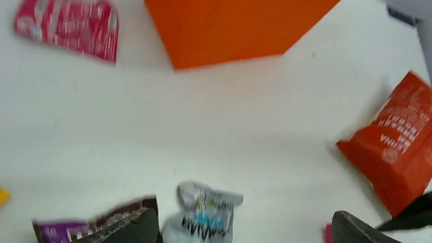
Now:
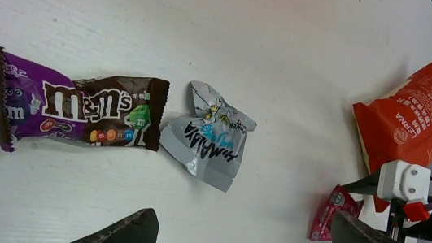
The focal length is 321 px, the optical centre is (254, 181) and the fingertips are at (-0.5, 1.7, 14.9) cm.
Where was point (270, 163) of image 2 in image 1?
[267, 223]
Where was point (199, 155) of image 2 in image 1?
[201, 239]
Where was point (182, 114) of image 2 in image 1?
[177, 212]
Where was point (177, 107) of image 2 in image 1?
[172, 208]
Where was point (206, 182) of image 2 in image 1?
out of view
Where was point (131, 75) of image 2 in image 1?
[128, 200]
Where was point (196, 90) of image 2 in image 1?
[183, 190]
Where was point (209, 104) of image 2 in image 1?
[195, 197]
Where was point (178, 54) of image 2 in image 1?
[163, 169]
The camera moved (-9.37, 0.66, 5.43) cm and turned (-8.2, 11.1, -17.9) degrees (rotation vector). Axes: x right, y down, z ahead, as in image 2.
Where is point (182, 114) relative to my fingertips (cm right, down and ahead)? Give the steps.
Match in image 1: (177, 212)
Lens distortion: small
With the camera's turn undone = (177, 212) rotated by (8.2, -11.1, 17.9) degrees = (109, 130)
Disparity in x = 109 − 182 = -73 px
Pixels from centre = 109 − 254 = -145 px
Depth = (focal length × move right − pixels from centre × move ahead) ÷ disparity = (321 × (-9.37) − (-145) × 5.43) ÷ (-73) = (-3007.77 − (-787.35)) ÷ (-73) = -2220.42 ÷ (-73) = 30.4 cm
Right of the camera = (x − centre x) × depth ÷ focal length = (182 − 254) × 30.4 ÷ 321 = -6.8 cm
Down from the camera = (y − centre y) × depth ÷ focal length = (114 − 181) × 30.4 ÷ 321 = -6.3 cm
From the fingertips = (right, down, depth) − fingertips = (-6.8, -6.3, 30.4) − (-0.5, 1.7, 14.9) = (-6.3, -8.0, 15.5) cm
Between the fingers? no
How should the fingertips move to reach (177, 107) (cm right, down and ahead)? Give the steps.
Match in image 1: (172, 208)
Lens distortion: small
With the camera's turn undone = (172, 208) rotated by (8.2, -11.1, 17.9) degrees = (104, 124)
Disparity in x = 104 − 177 = -73 px
Pixels from centre = 104 − 254 = -150 px
Depth = (focal length × move right − pixels from centre × move ahead) ÷ disparity = (321 × (-9.37) − (-150) × 5.43) ÷ (-73) = (-3007.77 − (-814.5)) ÷ (-73) = -2193.27 ÷ (-73) = 30.0 cm
Right of the camera = (x − centre x) × depth ÷ focal length = (177 − 254) × 30.0 ÷ 321 = -7.2 cm
Down from the camera = (y − centre y) × depth ÷ focal length = (107 − 181) × 30.0 ÷ 321 = -6.9 cm
From the fingertips = (right, down, depth) − fingertips = (-7.2, -6.9, 30.0) − (-0.5, 1.7, 14.9) = (-6.7, -8.6, 15.1) cm
Between the fingers? no
